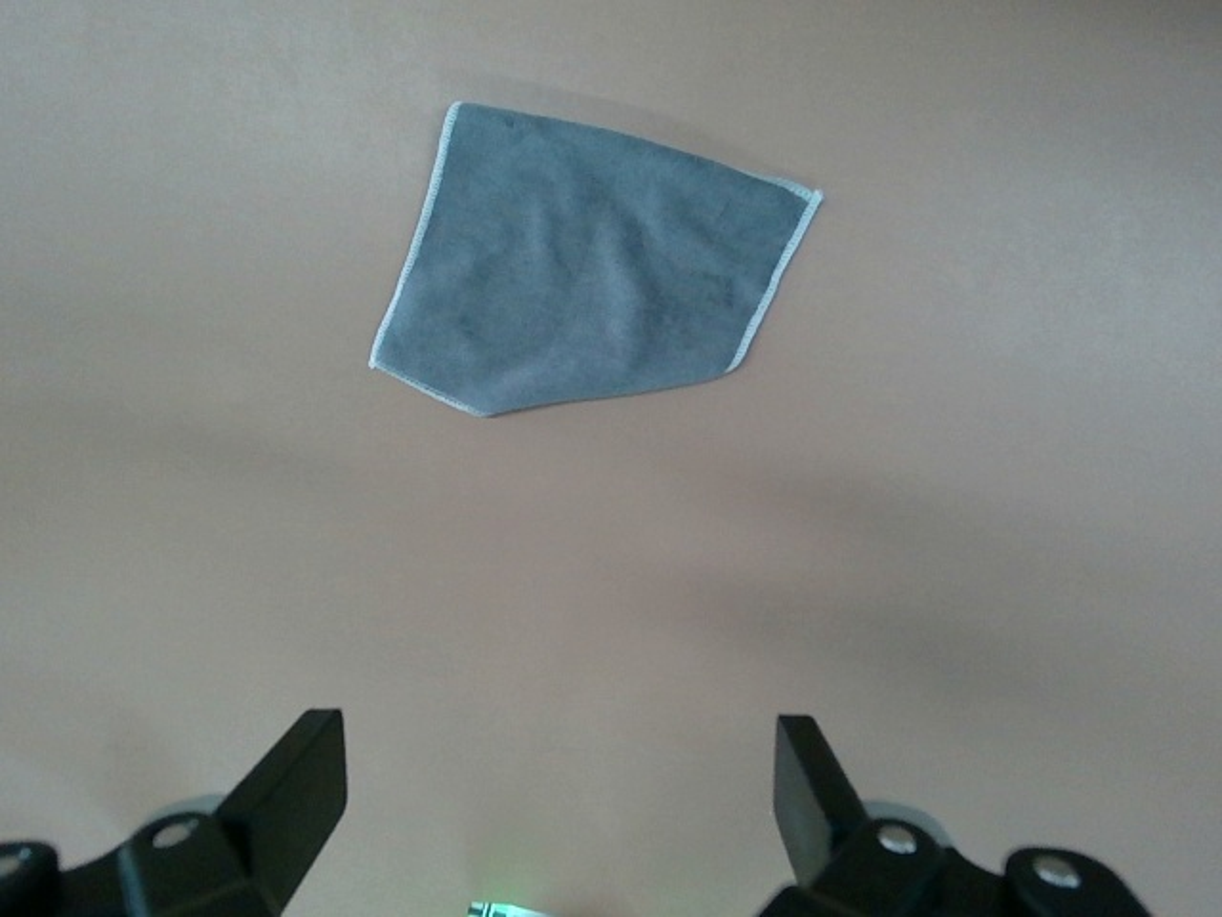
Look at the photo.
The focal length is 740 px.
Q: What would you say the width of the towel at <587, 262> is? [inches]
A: 9.6 inches
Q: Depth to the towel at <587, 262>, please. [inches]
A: 20.0 inches
